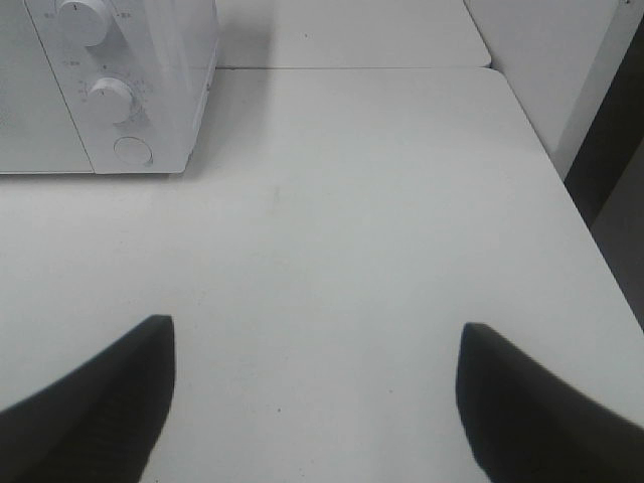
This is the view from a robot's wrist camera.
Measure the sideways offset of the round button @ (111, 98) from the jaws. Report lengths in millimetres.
left 165 mm
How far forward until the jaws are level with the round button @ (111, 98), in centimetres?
32.4 cm
